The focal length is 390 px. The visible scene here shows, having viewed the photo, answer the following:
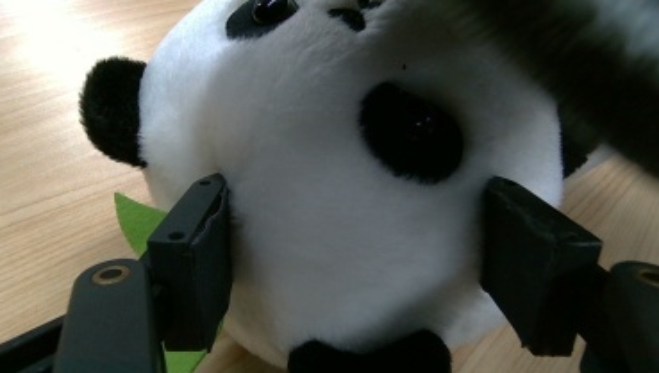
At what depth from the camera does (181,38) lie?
0.335 ft

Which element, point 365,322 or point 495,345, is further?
point 495,345

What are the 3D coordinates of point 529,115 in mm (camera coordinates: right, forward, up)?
(50, 100, 18)

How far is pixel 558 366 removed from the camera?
149mm

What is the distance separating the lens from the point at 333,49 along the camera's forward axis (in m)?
0.092

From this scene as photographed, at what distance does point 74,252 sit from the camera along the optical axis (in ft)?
0.473

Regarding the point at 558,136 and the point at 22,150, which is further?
the point at 22,150

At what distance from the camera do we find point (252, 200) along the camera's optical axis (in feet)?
0.284

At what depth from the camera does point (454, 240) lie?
87mm

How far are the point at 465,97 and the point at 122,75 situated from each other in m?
0.090

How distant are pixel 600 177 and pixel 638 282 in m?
0.197

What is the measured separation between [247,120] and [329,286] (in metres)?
0.042

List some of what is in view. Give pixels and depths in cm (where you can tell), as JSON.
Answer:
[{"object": "green leaf", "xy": [143, 229]}, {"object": "black-and-white panda plush", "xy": [336, 186], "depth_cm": 9.3}]

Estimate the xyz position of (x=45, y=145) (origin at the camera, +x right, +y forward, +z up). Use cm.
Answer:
(-13.4, 17.6, 1.9)

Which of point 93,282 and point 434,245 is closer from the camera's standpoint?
point 93,282

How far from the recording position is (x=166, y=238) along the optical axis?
0.068 meters

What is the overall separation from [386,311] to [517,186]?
39 mm

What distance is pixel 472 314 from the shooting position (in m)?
0.092
